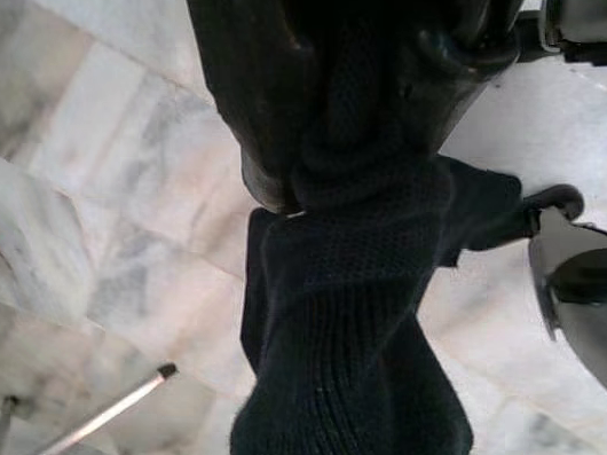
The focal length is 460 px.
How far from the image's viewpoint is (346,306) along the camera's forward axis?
6.0 cm

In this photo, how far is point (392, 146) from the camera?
0.061m

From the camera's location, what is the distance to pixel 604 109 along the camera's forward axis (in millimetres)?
650

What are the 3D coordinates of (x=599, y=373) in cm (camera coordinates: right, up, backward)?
(20.4, -10.0, -30.8)

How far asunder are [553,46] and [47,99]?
819mm

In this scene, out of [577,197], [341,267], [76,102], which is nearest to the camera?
[341,267]

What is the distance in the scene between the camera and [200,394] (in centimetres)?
94.9

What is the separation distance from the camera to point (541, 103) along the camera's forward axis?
2.174 feet

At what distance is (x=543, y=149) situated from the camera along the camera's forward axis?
68.2cm

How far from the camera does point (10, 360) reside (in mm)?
1019

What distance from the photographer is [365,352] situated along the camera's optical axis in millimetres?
60

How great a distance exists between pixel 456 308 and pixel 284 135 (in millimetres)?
747

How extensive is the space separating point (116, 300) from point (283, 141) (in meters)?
0.953

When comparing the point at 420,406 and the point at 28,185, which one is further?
the point at 28,185

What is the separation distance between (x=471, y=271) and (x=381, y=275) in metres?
0.716

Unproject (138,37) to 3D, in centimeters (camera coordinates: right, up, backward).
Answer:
(-27.9, 32.1, -77.2)

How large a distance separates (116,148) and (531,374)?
0.833 meters

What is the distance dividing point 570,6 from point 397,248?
430 mm

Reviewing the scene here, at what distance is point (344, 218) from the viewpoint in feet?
0.199

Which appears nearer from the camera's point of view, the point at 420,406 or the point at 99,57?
the point at 420,406

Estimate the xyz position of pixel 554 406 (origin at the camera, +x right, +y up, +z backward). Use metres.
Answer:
(0.434, -0.309, -0.769)

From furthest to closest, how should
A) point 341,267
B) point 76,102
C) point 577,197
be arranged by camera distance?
point 76,102 > point 577,197 > point 341,267

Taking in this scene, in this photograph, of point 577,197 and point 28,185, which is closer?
point 577,197
